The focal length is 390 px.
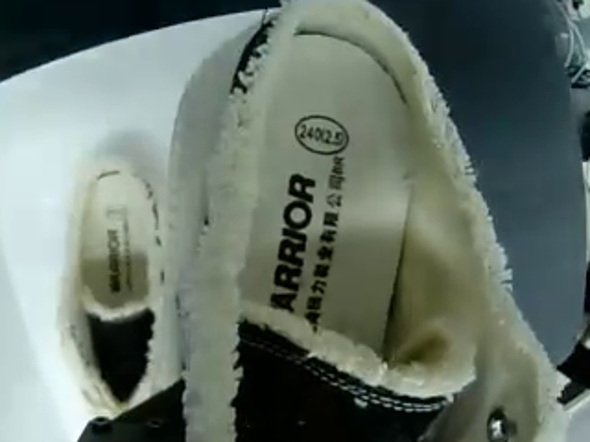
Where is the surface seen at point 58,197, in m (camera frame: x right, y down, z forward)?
(-0.196, -0.022, 0.283)

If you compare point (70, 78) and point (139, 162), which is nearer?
point (70, 78)

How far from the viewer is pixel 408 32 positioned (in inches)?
13.88

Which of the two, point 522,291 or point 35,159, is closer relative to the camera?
point 35,159

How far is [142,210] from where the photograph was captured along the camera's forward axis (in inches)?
10.78

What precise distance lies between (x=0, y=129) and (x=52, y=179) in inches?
2.56

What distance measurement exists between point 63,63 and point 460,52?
378 mm

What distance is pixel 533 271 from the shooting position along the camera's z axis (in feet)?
1.398

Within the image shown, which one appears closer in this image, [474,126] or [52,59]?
[52,59]

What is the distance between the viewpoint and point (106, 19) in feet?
0.930

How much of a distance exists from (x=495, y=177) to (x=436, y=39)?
15.7 cm

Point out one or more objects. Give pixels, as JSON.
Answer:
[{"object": "fleece-lined shoe", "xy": [336, 255]}]

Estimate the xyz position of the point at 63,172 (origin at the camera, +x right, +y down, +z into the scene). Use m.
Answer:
(-0.189, -0.044, 0.282)

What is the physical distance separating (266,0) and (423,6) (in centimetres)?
17.0

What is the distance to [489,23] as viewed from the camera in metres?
0.379

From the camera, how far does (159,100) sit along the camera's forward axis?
0.957 feet

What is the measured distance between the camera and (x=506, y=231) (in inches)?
15.92

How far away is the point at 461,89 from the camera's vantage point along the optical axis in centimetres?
37.3
